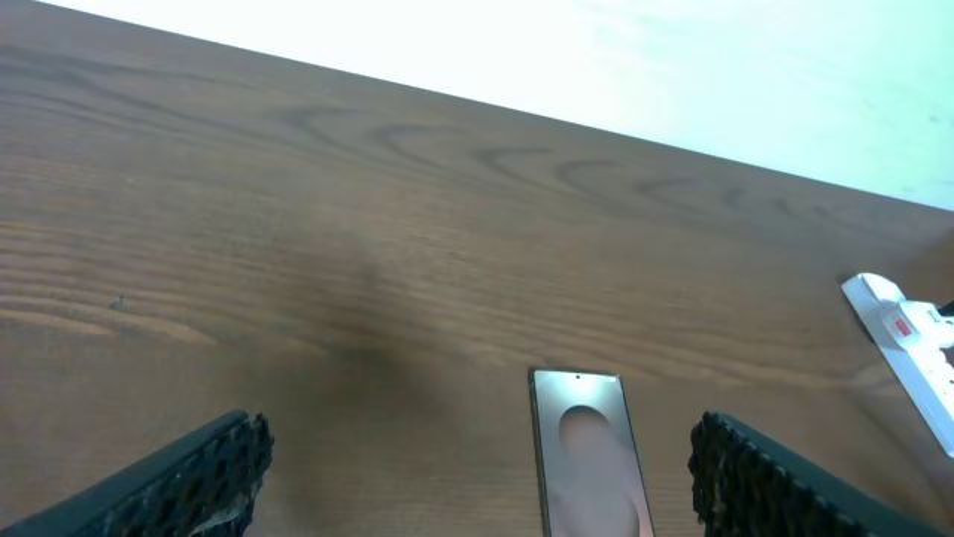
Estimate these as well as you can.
1. The phone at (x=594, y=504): left or right of the hand?
right
2. Estimate the camera's range to the phone. In centimetres, please.
32.5
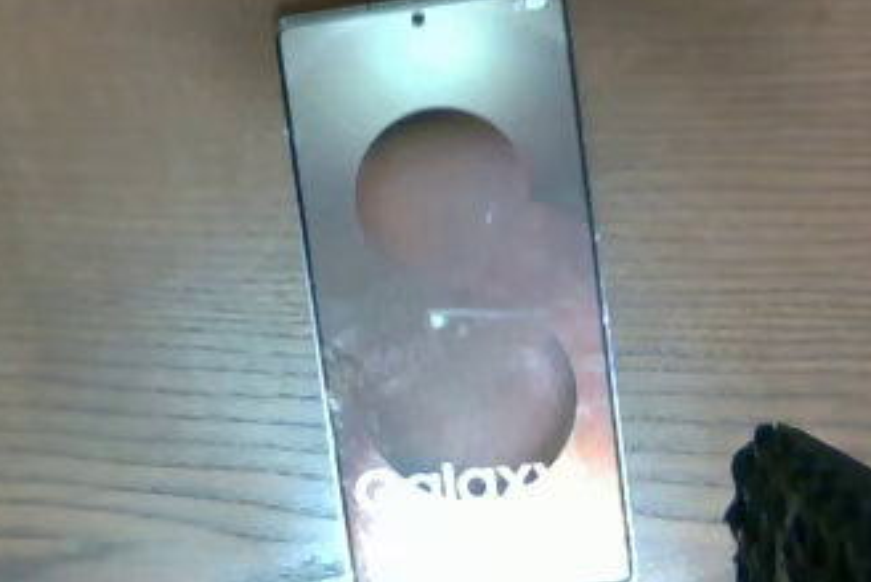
3. The phone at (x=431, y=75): left or right of the hand?
right
4. Estimate the camera's range to the phone. In centimetres, please.
22.4
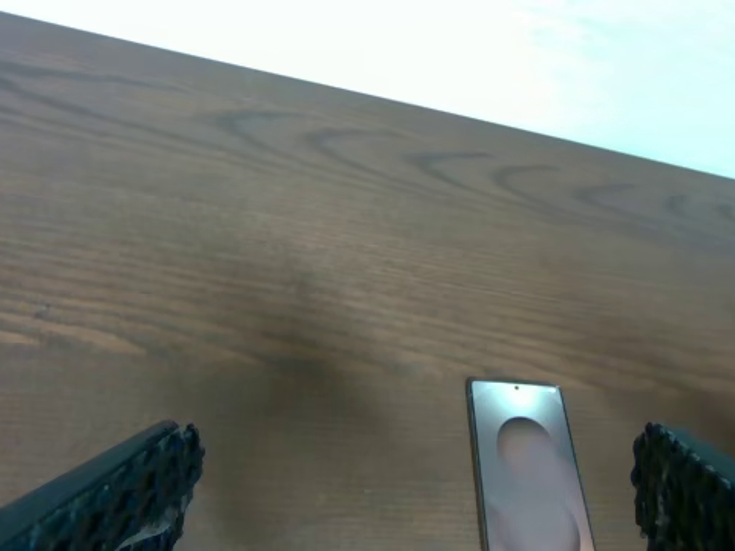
5. The phone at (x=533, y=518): left or right of the hand?
right
6. Estimate the camera's range to the phone. In centimetres, please.
32.5
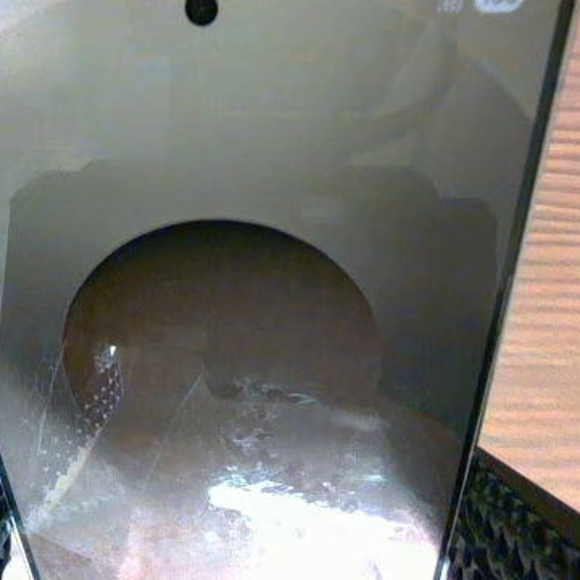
7. Estimate the camera's range to the phone. In centimetres, please.
6.3
